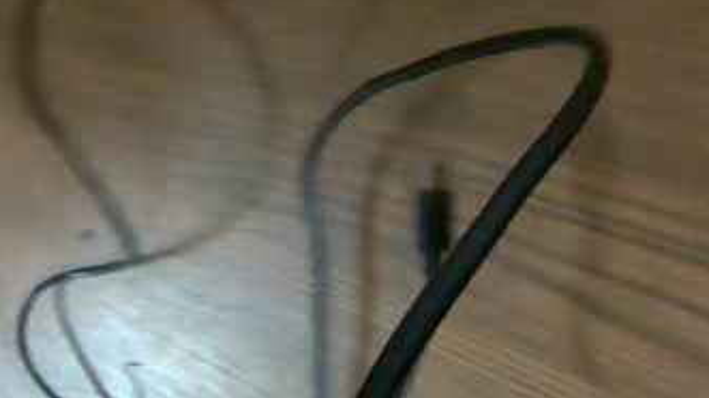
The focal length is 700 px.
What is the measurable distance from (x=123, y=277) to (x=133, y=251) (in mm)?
13

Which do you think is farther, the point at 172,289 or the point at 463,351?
the point at 172,289

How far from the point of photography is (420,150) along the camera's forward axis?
0.661 feet

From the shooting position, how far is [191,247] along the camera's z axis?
0.248m

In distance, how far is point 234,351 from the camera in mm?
241

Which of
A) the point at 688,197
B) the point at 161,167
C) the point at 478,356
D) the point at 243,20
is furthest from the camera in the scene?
the point at 161,167

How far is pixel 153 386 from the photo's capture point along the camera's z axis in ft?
0.864

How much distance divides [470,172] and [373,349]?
6.2cm

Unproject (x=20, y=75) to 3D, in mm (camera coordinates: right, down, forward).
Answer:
(-142, -52, 290)

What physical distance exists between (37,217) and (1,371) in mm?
85

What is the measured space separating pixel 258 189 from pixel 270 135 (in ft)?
0.060

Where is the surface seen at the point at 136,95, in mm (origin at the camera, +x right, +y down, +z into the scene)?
(-81, -38, 256)

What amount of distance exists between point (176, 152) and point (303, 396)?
0.097 metres

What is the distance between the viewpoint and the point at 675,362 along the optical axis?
17.2 centimetres

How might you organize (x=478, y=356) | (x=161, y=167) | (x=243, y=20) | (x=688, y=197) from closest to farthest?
(x=688, y=197), (x=478, y=356), (x=243, y=20), (x=161, y=167)

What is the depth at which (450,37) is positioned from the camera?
0.195 metres

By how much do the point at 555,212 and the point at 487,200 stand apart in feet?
0.059

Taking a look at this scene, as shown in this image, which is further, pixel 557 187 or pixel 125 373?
pixel 125 373

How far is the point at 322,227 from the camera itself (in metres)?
0.220

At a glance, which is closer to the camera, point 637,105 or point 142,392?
point 637,105

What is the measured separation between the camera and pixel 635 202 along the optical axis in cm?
17.4

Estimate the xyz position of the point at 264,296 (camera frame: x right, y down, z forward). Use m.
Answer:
(-0.031, 0.033, 0.233)

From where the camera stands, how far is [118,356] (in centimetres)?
27.1
